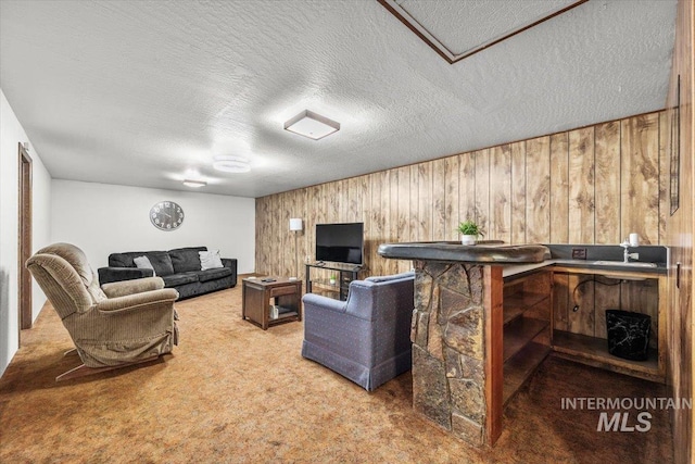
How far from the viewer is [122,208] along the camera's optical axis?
6.13 meters

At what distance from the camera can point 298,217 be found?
21.8 ft

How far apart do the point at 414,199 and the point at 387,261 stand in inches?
45.1

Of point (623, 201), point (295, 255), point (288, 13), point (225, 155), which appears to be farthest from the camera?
point (295, 255)

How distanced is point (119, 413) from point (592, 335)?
406 centimetres

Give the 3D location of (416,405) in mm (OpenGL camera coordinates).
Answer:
(454, -1144, -1911)

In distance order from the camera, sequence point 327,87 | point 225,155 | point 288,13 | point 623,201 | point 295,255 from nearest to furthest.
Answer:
point 288,13 → point 327,87 → point 623,201 → point 225,155 → point 295,255

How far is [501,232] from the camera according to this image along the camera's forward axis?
3.50 metres

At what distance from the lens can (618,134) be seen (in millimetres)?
2748

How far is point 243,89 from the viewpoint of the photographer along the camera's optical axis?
6.98 ft

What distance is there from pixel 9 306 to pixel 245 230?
5.57 meters

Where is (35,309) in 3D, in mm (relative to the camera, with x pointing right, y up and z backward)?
(-4291, -1060, -3990)

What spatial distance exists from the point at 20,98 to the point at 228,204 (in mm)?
5514

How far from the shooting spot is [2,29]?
1.50m

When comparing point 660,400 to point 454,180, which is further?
point 454,180

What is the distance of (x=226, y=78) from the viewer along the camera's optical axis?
199 cm

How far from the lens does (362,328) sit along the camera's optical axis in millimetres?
2234

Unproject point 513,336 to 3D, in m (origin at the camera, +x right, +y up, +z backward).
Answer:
(1.40, -0.88, -2.46)

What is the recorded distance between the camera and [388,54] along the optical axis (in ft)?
5.68

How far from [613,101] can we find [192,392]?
401cm

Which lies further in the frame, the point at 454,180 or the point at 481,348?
the point at 454,180

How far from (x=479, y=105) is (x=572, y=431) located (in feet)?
7.80

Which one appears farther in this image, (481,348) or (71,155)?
(71,155)
